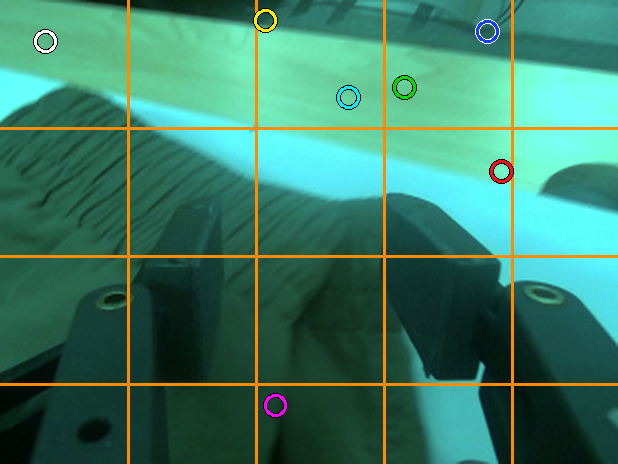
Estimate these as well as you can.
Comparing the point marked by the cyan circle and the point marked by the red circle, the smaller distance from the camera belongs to the point marked by the red circle.
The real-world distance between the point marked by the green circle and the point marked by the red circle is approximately 3 inches.
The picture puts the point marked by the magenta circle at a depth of 5 inches.
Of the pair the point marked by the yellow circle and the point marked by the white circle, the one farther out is the point marked by the yellow circle.
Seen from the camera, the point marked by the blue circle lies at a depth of 51 inches.
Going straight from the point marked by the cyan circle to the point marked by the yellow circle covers 56 inches.
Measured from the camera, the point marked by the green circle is 9 inches away.
